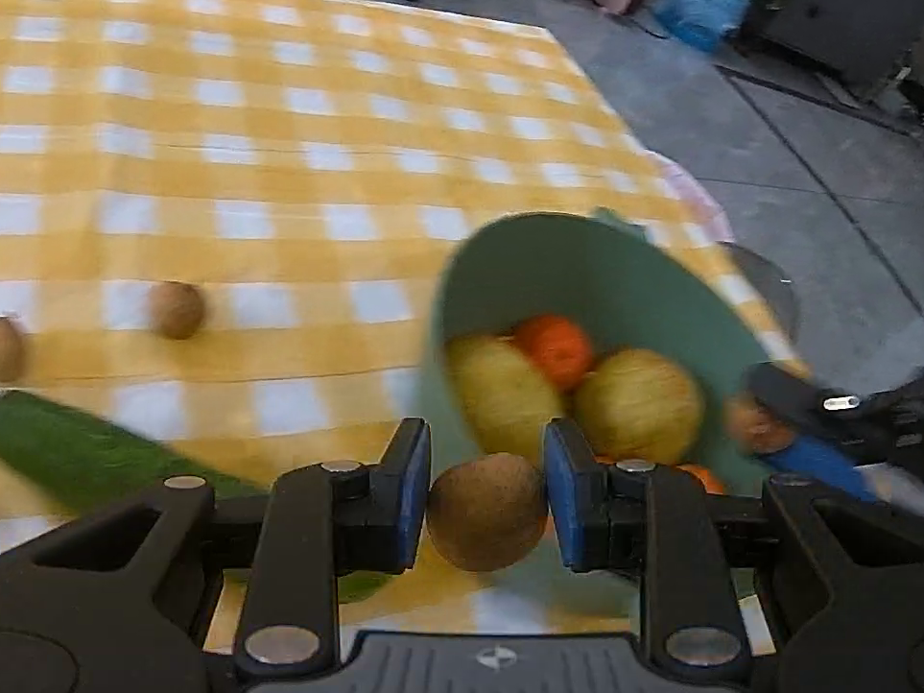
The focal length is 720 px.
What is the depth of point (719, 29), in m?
2.37
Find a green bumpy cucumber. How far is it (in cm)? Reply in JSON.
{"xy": [73, 455], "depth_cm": 19.7}
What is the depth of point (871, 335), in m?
1.59
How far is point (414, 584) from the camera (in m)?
0.26
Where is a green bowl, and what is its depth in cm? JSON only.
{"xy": [596, 273], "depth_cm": 35.6}
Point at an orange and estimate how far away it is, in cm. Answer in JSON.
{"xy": [553, 343], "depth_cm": 33.7}
